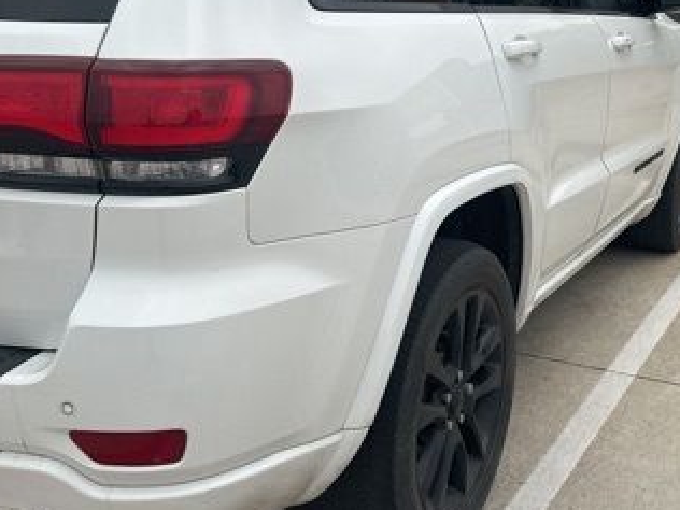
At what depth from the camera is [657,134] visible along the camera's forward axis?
15.2ft

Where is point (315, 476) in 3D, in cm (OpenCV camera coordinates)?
(-5, 48, 226)

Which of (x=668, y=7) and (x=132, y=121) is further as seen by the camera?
(x=668, y=7)

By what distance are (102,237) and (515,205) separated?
1.49 m

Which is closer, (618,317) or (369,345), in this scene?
(369,345)

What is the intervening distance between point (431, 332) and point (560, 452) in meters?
1.19

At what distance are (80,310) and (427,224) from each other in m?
0.84

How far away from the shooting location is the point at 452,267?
8.56ft

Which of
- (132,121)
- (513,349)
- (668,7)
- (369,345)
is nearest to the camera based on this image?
(132,121)

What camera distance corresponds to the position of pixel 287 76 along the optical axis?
201 centimetres

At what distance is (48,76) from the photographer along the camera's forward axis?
1891mm

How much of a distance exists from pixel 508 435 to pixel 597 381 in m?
0.64

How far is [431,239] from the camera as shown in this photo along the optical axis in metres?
2.43

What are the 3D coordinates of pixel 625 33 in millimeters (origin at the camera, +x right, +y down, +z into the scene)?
(1136, -884, 4026)

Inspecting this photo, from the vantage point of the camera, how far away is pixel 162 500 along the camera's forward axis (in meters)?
1.99

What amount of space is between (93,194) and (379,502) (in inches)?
42.9

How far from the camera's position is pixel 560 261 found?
3.61 metres

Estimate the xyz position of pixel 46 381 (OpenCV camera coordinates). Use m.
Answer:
(-0.53, 0.23, 1.93)

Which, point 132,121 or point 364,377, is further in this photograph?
point 364,377

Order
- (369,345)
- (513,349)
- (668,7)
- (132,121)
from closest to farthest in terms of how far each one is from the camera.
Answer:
(132,121) < (369,345) < (513,349) < (668,7)

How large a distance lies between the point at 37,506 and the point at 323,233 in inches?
29.8

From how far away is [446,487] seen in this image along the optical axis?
283cm

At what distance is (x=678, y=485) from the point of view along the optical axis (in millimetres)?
3221
